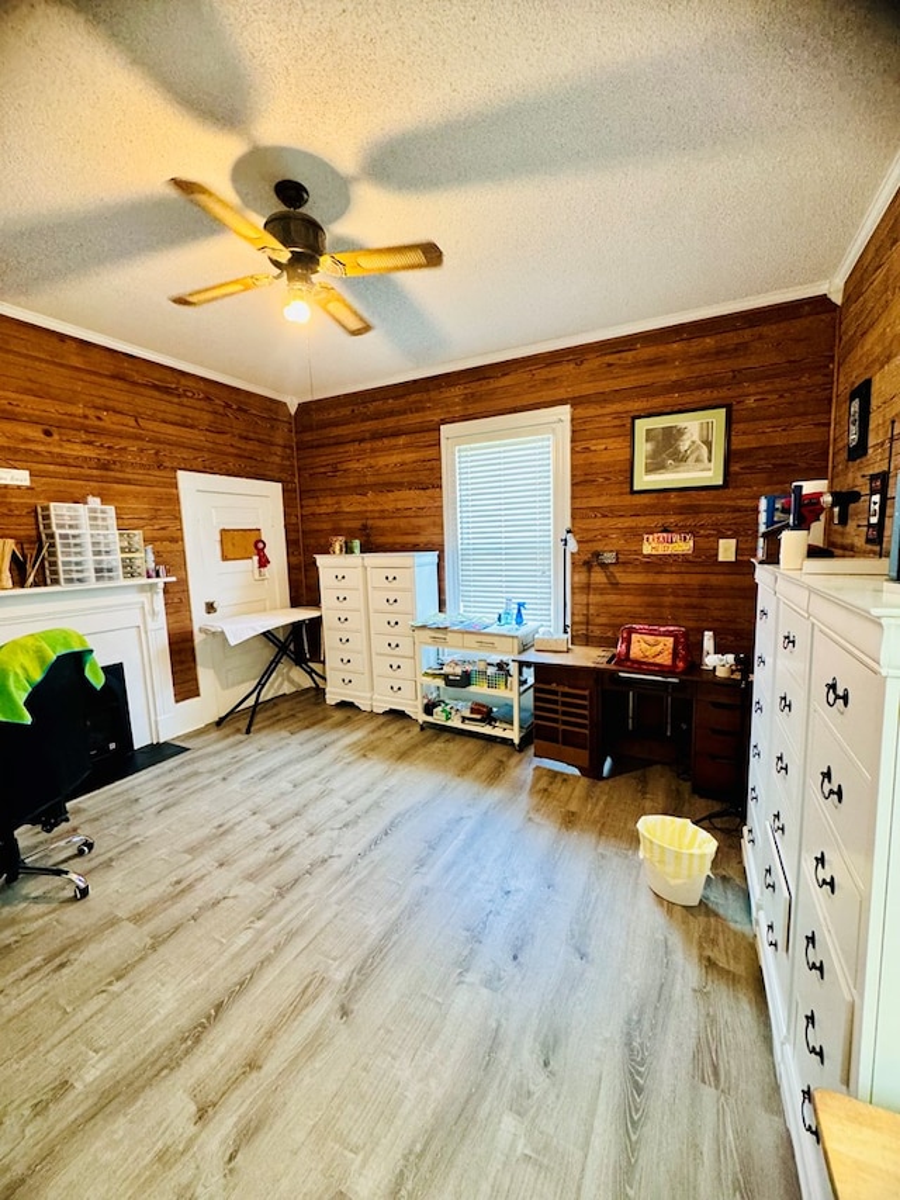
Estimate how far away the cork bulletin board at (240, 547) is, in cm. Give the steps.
Edge pixels: (219, 538), (262, 538)
Real size ≈ 37.1 cm
Apparent size = 262 − 219 = 43 px
Focal length ≈ 470 px
Depth = focal length × real size / apparent size = 470 × 37.1 / 43 = 405.5 cm
